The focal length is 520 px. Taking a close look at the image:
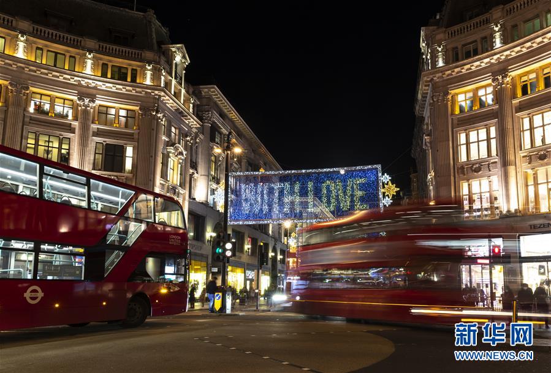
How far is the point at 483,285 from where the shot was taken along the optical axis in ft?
48.3

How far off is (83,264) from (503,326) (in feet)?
36.4

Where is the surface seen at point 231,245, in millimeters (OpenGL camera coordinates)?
(-2023, -2726, -23688)

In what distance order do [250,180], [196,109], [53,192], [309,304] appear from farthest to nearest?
[196,109], [250,180], [309,304], [53,192]

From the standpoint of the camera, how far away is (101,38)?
36.5 meters

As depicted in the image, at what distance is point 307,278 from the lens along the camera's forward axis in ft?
70.8

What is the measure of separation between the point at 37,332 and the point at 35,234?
3.78 m

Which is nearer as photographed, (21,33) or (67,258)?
(67,258)

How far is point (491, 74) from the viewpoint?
32031mm

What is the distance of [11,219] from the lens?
12023mm

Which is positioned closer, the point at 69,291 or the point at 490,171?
the point at 69,291

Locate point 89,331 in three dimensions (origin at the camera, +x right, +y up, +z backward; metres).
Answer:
(-5.47, -4.26, -15.20)

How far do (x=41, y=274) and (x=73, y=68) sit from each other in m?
24.9

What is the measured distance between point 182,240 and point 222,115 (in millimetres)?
34198

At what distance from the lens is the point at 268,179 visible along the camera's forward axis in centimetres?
3716

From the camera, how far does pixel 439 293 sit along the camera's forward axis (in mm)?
15445

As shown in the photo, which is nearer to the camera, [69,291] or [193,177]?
[69,291]

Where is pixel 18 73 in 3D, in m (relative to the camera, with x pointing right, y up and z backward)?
(-15.81, 6.98, -31.81)

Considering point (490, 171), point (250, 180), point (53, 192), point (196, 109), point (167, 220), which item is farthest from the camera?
point (196, 109)

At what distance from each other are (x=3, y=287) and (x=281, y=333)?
6935 mm

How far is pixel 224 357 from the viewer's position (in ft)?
30.9

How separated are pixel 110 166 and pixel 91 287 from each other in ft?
71.5

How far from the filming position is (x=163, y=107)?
124 feet
